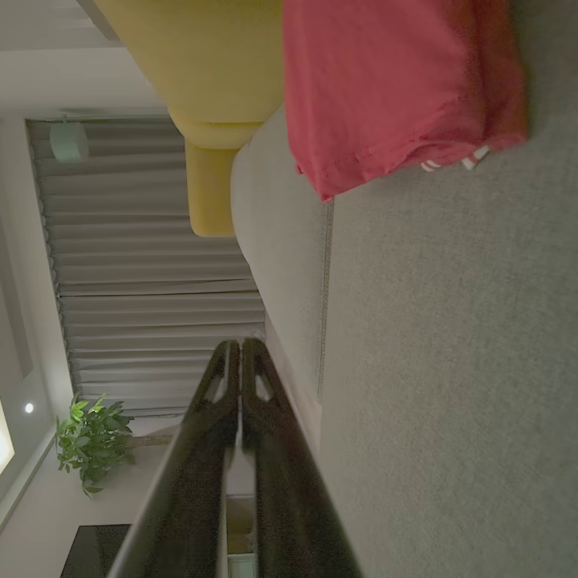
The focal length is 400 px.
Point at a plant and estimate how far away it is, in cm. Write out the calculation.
Location: (95, 432)
Opposite edges: (57, 450), (127, 443)
Apparent size = √((127 - 57)² + (450 - 443)²) = 70 px
Physical size ≈ 59.0 cm
Depth = focal length · physical size / apparent size = 400 · 59.0 / 70 = 337.1 cm
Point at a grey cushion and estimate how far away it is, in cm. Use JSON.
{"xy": [287, 229], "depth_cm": 68.3}
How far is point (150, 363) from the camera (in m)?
4.107
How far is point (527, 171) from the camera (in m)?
0.139
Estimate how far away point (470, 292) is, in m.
0.170
